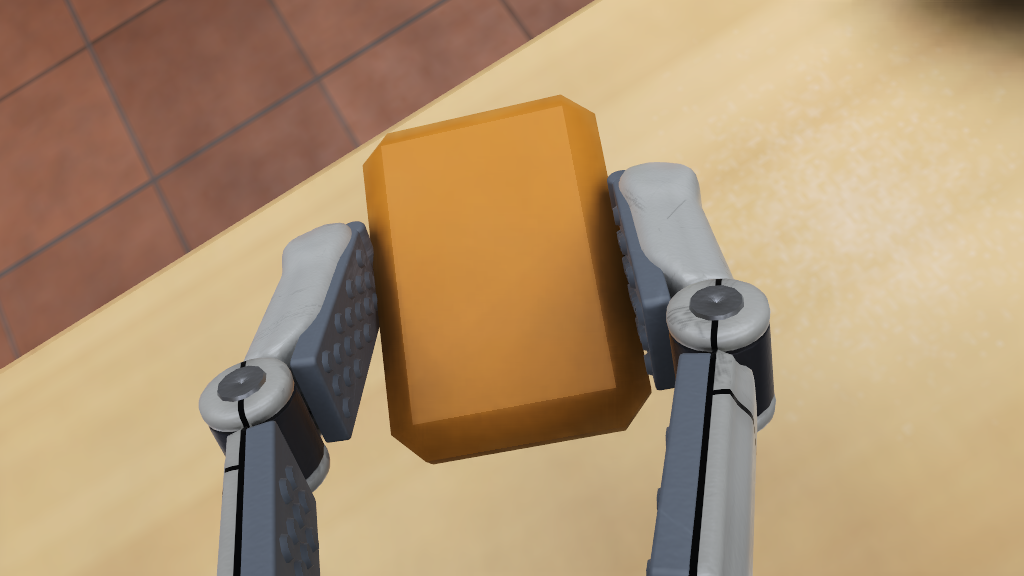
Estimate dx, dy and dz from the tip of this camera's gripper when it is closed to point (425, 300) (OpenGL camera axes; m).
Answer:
(-0.010, -0.002, -0.003)

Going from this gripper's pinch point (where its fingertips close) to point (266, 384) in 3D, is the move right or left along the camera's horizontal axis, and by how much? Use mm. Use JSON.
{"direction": "left", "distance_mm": 27}

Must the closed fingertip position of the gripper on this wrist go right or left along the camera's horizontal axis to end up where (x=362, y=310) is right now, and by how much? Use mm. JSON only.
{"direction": "left", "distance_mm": 20}

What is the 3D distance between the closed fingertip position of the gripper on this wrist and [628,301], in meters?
0.021

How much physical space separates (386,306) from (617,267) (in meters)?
0.037

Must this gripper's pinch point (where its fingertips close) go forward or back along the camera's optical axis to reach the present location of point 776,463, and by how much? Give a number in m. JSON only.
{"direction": "forward", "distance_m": 0.078}

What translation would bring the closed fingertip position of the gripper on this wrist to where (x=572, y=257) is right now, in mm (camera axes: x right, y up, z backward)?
(12, 4, -1)

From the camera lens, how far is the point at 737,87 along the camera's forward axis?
23.8 cm

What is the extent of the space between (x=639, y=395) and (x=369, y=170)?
0.191 feet

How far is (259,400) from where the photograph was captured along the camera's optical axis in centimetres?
10.5

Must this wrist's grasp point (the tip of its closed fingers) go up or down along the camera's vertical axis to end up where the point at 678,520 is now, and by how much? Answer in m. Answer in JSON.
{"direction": "down", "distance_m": 0.021}

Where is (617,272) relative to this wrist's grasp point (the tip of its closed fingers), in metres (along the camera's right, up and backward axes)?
(0.019, 0.002, -0.002)

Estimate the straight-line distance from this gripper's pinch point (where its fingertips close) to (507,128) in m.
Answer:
0.027

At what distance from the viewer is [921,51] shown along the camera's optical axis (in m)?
0.232

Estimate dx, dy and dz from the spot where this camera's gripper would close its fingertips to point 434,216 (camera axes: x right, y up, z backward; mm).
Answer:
(-9, 11, -7)

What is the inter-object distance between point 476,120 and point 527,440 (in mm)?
53

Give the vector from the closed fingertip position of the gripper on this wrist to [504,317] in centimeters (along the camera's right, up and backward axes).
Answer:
(0.2, -0.5, 0.0)

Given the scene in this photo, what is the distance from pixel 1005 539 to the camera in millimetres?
194

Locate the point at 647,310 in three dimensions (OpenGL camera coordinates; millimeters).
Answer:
(17, -3, -106)

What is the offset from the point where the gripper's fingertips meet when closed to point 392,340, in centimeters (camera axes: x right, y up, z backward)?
(-1.5, -0.8, -0.4)
